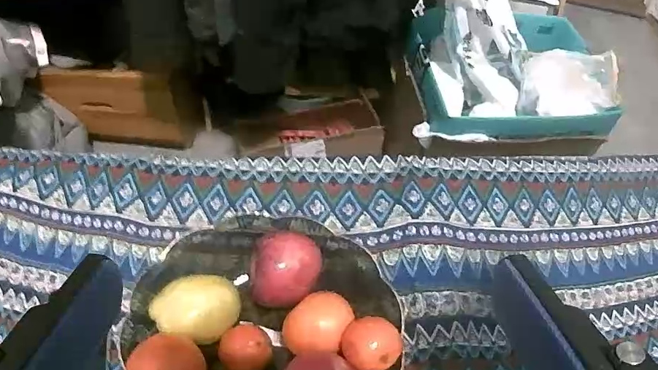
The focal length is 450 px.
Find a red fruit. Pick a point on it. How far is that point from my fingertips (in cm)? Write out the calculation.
Where the fingertips would meet: pixel (302, 244), depth ≈ 13.1 cm
Red fruit: pixel (288, 260), depth ≈ 36.9 cm
Ahead = object depth - fingertip depth = 36.9 - 13.1 = 23.8 cm
Right of the fingertips ≈ -1.2 cm
Down from the fingertips ≈ 7.7 cm
Total distance = √(ahead² + right² + down²) = √(23.8² + (-1.2)² + 7.7²) = 25.0 cm
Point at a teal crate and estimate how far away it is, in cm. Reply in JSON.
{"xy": [548, 32], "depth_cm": 79.1}
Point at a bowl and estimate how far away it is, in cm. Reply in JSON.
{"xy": [219, 249], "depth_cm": 41.6}
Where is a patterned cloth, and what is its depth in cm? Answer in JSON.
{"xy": [649, 243], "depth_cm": 43.6}
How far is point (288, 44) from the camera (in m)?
0.643
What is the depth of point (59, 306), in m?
0.081
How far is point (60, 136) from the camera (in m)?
0.876
